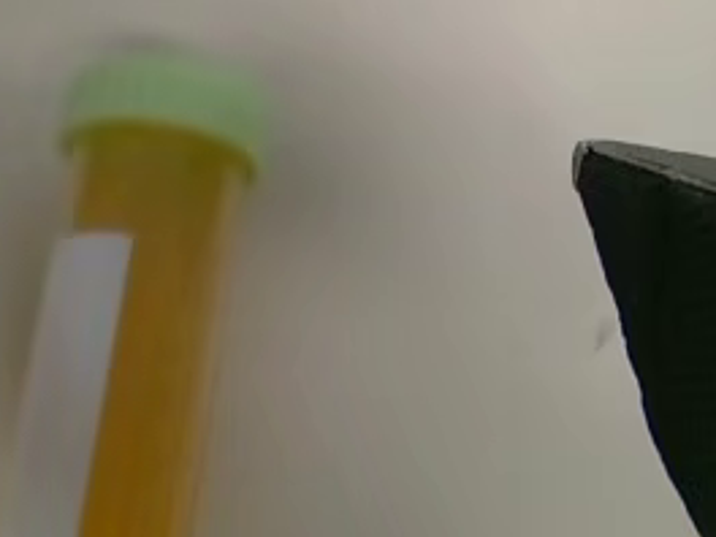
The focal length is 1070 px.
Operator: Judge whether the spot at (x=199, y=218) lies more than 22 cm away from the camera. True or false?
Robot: false
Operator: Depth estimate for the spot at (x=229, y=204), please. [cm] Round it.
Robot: Depth: 17 cm.
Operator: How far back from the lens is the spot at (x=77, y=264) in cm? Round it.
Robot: Looks like 15 cm.
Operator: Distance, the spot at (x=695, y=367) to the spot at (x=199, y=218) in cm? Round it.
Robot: Somewhere around 9 cm.
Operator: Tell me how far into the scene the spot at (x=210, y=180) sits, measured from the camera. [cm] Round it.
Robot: Around 16 cm.
